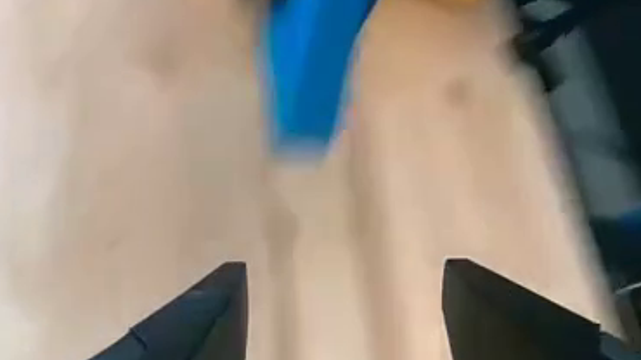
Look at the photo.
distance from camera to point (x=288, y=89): 12.5 cm
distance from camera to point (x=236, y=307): 8.9 cm
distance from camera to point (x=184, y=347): 6.9 cm
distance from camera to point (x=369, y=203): 30.0 cm
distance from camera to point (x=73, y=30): 26.0 cm
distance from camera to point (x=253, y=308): 23.8 cm
